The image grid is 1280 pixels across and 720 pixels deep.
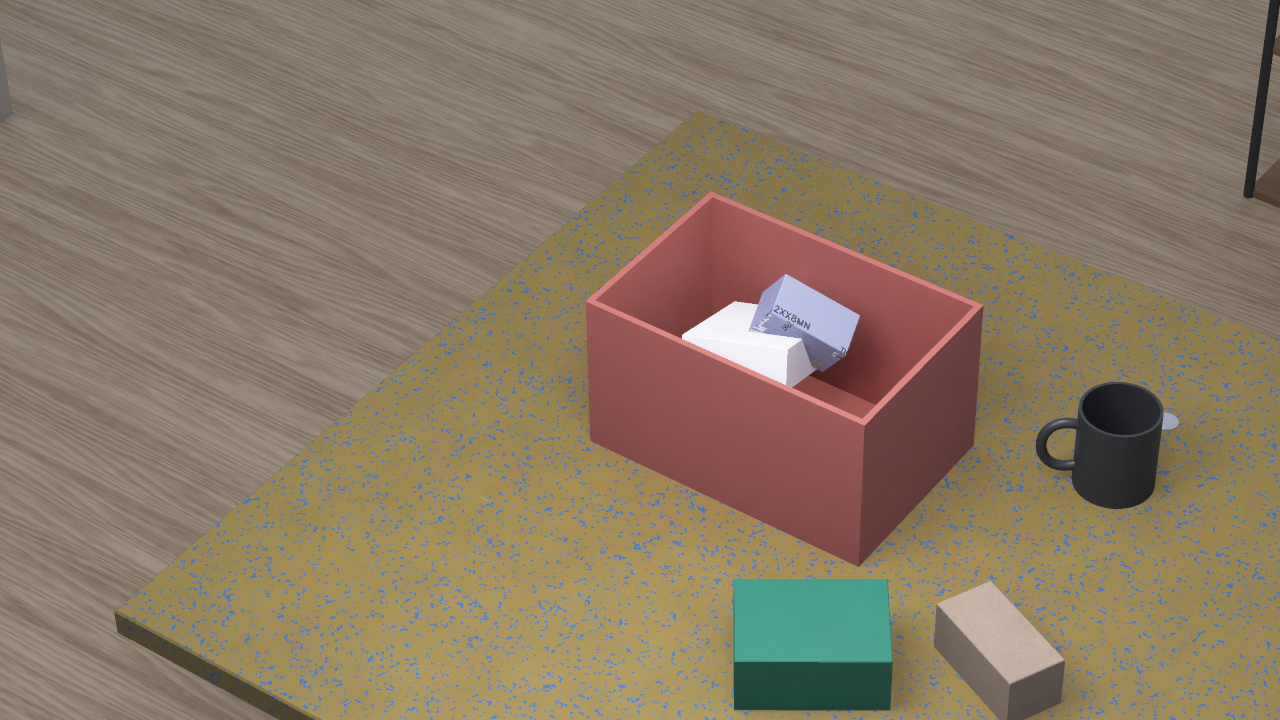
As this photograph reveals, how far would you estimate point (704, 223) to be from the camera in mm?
2983

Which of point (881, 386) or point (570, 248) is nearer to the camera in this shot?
point (881, 386)

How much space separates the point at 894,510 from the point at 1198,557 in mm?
276

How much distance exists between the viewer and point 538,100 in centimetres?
453.4

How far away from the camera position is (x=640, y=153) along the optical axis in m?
4.432

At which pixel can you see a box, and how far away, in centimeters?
(806, 320), 286.0 centimeters

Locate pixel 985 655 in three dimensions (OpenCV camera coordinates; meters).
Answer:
(0.293, 0.251, 2.672)

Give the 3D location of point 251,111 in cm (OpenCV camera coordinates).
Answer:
(-55.8, -35.7, 452.4)

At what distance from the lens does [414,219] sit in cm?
432.4

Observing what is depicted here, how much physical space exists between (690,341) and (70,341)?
149.3 cm

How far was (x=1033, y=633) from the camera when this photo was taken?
8.830 feet

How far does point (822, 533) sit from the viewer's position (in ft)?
9.314

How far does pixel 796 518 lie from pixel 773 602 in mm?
151

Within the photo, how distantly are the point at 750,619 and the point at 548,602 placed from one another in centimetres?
20.6

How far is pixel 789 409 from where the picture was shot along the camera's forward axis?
277.2 cm

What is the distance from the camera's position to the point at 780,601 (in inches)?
106.95

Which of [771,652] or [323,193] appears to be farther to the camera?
[323,193]

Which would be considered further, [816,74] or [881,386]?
[816,74]
